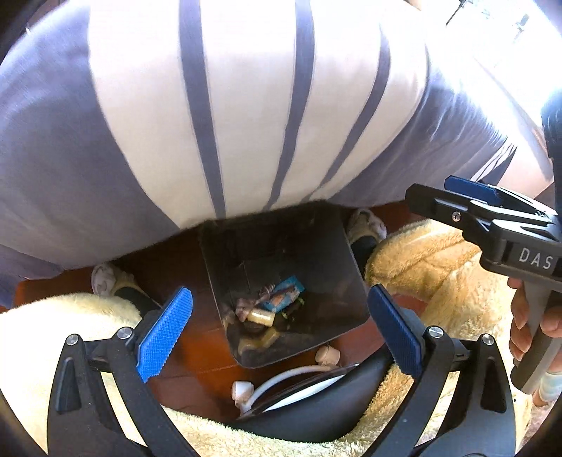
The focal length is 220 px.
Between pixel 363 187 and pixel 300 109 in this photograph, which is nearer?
pixel 300 109

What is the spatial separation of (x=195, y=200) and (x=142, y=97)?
0.319 feet

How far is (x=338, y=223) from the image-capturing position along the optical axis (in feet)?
1.000

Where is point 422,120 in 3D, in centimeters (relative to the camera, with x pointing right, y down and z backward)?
(11.5, -8.8, -13.4)

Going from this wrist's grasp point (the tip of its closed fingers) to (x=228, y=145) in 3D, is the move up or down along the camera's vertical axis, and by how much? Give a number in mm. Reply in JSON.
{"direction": "up", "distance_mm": 82}

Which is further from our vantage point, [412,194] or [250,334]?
[250,334]

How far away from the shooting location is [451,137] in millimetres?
164

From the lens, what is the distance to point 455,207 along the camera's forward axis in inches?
3.36

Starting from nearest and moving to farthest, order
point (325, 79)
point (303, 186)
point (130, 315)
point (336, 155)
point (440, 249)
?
1. point (325, 79)
2. point (336, 155)
3. point (303, 186)
4. point (130, 315)
5. point (440, 249)

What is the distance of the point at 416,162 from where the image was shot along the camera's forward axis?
203 millimetres

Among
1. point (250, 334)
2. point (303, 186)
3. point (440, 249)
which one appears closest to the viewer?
point (303, 186)

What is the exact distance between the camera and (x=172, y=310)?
8.4 centimetres

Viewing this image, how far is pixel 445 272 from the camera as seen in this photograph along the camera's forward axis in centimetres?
26.4

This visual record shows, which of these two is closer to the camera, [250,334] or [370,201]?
[370,201]

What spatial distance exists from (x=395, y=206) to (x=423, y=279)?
12.39 inches

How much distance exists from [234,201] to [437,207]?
0.158m

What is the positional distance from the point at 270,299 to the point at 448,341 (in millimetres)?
406

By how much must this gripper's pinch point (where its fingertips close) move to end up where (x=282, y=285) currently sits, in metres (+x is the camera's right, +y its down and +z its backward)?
(0.001, 0.089, -0.318)

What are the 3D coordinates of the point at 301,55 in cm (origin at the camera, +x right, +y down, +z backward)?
(0.9, -8.3, -8.0)

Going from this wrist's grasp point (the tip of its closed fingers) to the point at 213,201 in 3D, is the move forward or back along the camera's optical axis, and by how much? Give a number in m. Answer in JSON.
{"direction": "forward", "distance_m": 0.041}

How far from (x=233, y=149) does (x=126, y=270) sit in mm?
438

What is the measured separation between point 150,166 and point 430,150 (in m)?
0.251

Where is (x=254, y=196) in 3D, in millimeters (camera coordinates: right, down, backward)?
(-25, -27, -193)

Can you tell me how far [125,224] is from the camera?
5.66 inches

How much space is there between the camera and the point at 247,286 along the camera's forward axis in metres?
0.444

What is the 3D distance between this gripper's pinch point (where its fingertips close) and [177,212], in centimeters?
10.6

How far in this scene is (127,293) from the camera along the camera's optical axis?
32.7 cm
